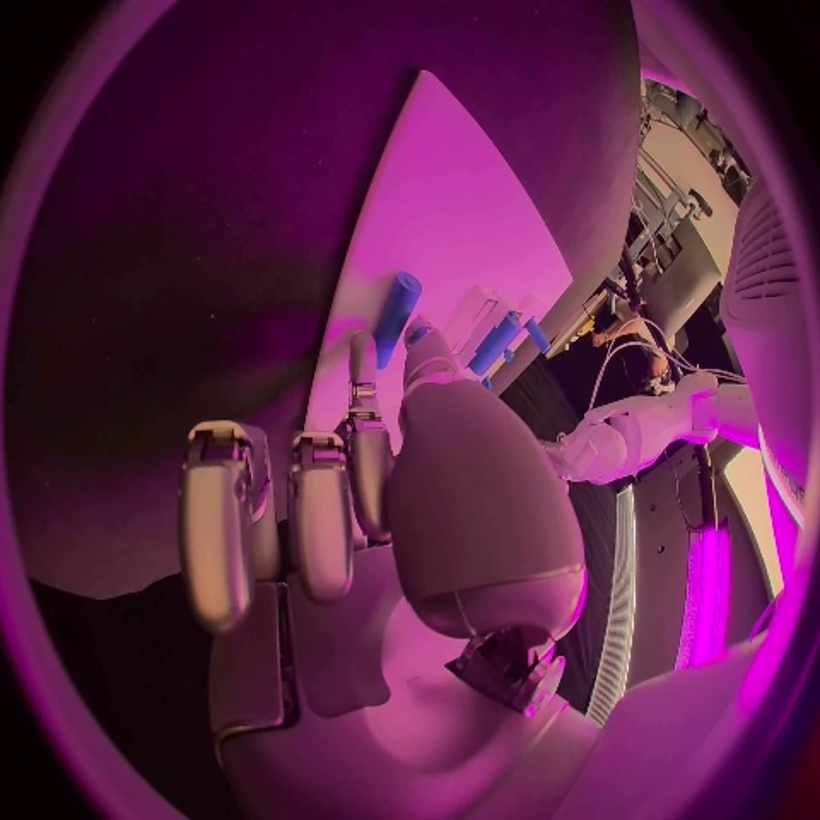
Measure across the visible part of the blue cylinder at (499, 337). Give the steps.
Real size ≈ 5.8 cm
Edge pixels: (471, 369), (516, 320)
Size in the image = √((516 − 471)² + (369 − 320)²) = 67 px
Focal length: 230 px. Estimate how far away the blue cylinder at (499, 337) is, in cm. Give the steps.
Depth = focal length × real size / size in the image = 230 × 5.8 / 67 = 19.9 cm
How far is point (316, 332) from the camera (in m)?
0.110
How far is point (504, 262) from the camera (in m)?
0.153
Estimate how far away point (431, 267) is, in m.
0.118
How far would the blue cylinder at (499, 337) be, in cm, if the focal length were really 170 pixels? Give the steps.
Depth = focal length × real size / size in the image = 170 × 5.8 / 67 = 14.7 cm
